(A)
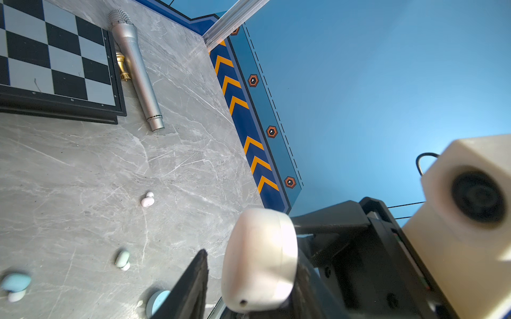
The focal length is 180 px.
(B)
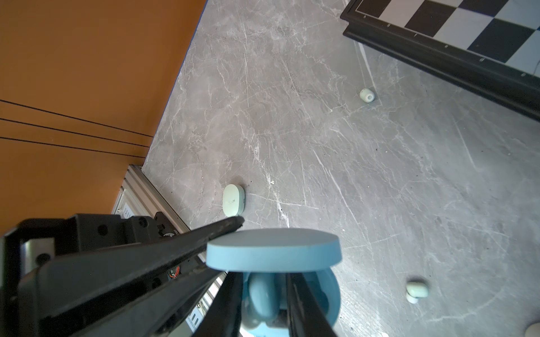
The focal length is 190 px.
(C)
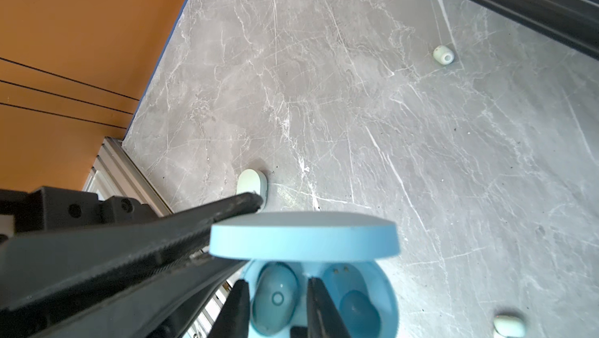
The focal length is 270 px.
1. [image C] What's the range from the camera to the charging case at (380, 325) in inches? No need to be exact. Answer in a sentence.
The charging case at (380, 325) lies at roughly 4 inches from the camera.
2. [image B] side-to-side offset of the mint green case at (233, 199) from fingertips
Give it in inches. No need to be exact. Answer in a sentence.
The left-right offset of the mint green case at (233, 199) with respect to the end effector is 2 inches to the left.
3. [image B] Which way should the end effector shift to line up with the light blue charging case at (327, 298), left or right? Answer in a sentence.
For alignment with the light blue charging case at (327, 298), the direction of travel is right.
